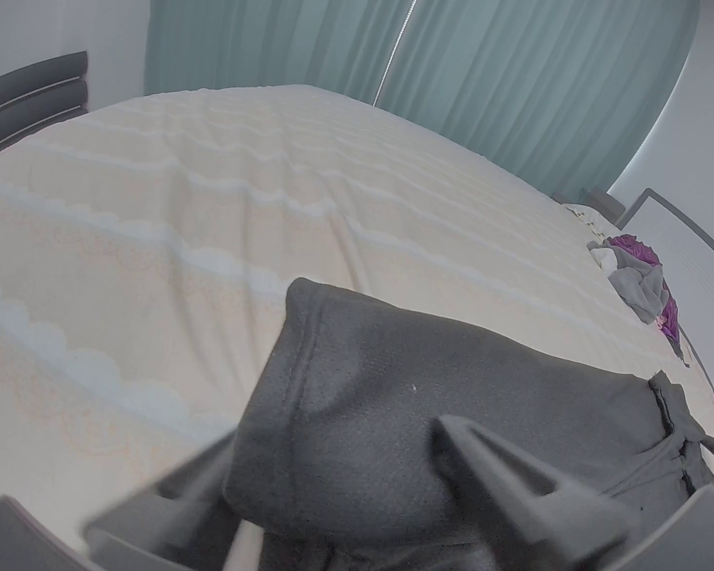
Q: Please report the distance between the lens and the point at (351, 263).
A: Estimated at 15.1cm.
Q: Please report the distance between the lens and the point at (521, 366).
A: Roughly 11.6cm.
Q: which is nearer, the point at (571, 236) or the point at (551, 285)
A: Looks like the point at (551, 285).
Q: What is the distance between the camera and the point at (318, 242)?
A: 15.5cm.
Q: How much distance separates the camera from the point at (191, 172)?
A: Roughly 16.5cm from the viewpoint.
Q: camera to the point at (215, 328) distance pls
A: The camera is 9.6cm from the point at (215, 328).
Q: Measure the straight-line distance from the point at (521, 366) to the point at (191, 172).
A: Estimated: 25.5cm.
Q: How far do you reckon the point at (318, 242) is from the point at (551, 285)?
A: Just about 27.7cm.
